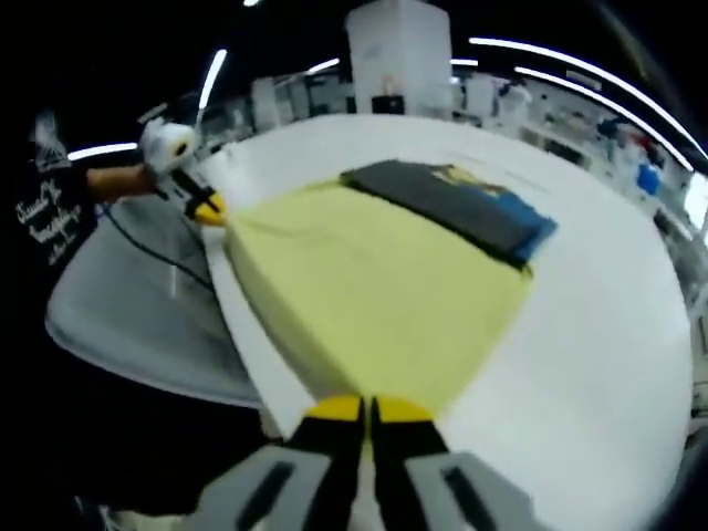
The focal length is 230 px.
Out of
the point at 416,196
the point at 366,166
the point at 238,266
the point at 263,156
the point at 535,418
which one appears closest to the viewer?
the point at 535,418

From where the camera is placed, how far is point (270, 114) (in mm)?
3907

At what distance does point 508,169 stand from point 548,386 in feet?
1.493

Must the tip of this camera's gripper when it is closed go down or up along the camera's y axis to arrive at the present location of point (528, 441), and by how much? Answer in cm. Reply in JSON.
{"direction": "down", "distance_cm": 4.8}

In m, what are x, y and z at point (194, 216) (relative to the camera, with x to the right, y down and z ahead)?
(-0.234, -0.095, 0.249)

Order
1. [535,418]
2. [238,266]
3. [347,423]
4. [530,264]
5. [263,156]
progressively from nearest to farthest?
[347,423] → [535,418] → [530,264] → [238,266] → [263,156]

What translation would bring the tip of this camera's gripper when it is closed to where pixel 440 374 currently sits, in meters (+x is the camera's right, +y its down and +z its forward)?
(0.037, 0.000, 0.003)

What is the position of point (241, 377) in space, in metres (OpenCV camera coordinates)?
(-0.102, 0.079, 0.166)

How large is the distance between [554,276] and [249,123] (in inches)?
229.23

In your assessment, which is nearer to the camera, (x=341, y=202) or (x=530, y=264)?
(x=530, y=264)

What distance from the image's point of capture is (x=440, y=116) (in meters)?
2.086

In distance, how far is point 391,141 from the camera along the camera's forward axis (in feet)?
1.923

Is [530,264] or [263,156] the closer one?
[530,264]

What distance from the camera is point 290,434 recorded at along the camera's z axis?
128 mm

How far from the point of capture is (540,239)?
22.2 centimetres

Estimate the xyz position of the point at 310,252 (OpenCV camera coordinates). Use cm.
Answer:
(-5.3, -3.2, 23.0)

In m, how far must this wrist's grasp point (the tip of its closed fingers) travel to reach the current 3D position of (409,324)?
0.049

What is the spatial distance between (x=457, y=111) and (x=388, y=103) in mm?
789

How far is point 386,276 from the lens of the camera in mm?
203

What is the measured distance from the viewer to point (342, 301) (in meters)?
0.181

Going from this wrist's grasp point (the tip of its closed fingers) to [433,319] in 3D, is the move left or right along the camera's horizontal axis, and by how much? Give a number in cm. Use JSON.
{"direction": "right", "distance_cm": 4.0}

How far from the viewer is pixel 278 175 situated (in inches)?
19.06

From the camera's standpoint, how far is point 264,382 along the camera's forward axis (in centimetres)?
15.8

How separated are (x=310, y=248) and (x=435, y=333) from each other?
0.152 m

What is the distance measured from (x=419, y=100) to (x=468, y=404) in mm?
3010

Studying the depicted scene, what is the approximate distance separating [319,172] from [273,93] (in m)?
5.448

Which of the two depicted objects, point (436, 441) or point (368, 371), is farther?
point (368, 371)
